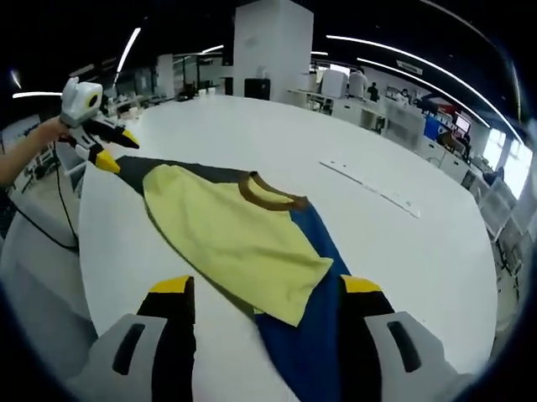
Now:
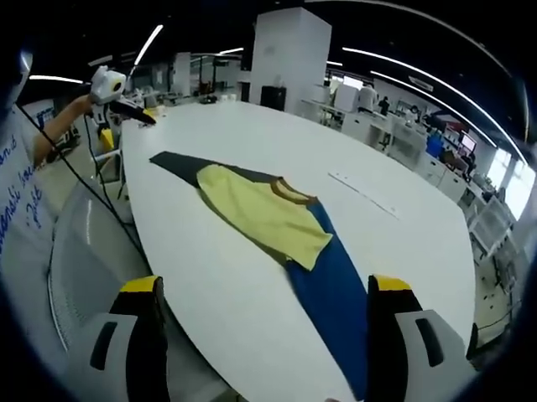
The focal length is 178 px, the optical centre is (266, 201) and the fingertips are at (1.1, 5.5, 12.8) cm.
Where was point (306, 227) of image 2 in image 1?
[289, 253]
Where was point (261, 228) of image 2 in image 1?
[216, 256]
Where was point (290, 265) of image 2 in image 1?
[262, 320]
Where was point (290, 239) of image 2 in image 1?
[262, 276]
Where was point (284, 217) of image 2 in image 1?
[253, 237]
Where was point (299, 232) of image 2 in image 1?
[278, 262]
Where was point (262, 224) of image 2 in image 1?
[219, 251]
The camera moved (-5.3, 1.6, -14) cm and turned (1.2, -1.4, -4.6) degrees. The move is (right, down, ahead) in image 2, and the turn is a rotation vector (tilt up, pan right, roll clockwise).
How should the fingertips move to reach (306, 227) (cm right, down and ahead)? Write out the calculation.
In image 1: (289, 253)
Lens distortion: small
Corrected for the turn = (289, 253) rotated by (-1.2, 1.4, 4.6) degrees = (289, 259)
Parallax in y = 259 - 227 = 32 px
Pixels from centre = 259 - 201 = 58 px
Depth = (focal length · move down - pixels from centre · move ahead) / parallax = (178 · 1.6 - 58 · (-14)) / 32 = (284.8 - (-812)) / 32 = 1096.8 / 32 = 34.3 cm
Right of the camera ≈ 8.1 cm
Down from the camera ≈ 5.2 cm
From the fingertips = (right, down, depth) - fingertips = (8.1, 5.2, 34.3) - (1.1, 5.5, 12.8) = (7.0, -0.3, 21.5) cm
Between the fingers? no
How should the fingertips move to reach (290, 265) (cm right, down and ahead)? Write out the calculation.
In image 1: (262, 320)
Lens distortion: too large to triangulate
Estimated depth ≈ 29.0 cm
Right of the camera ≈ 4.2 cm
Down from the camera ≈ 11.1 cm
From the fingertips = (right, down, depth) - fingertips = (4.2, 11.1, 29.0) - (1.1, 5.5, 12.8) = (3.1, 5.6, 16.2) cm
Between the fingers? no
